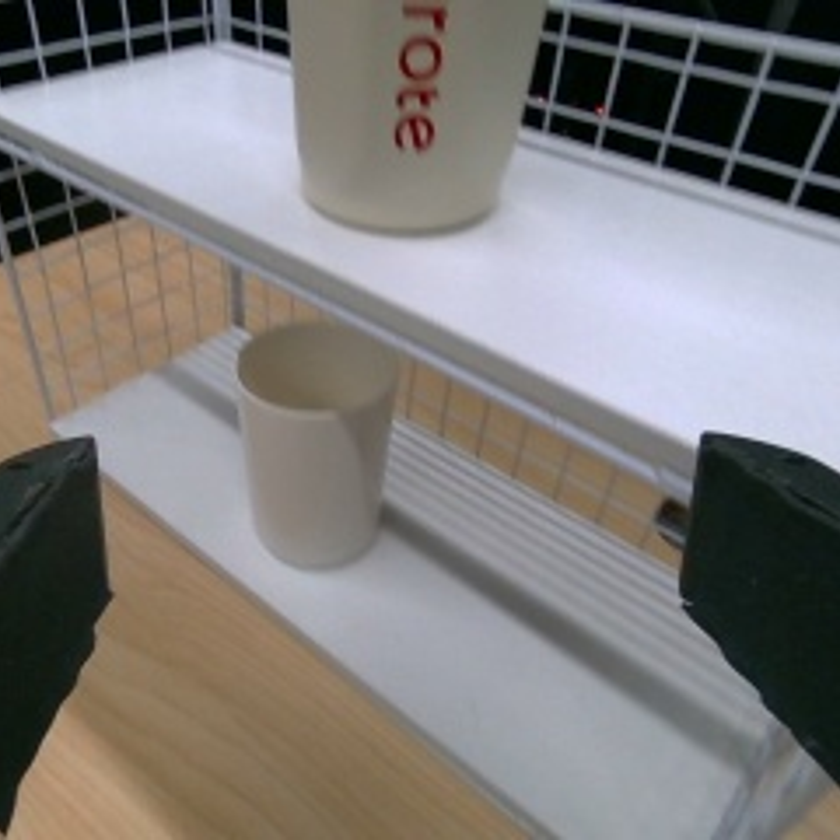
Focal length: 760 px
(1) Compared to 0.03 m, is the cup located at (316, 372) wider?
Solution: Yep.
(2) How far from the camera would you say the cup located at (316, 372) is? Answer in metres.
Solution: 0.366 m.
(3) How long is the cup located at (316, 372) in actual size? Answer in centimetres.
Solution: 11.5 cm.
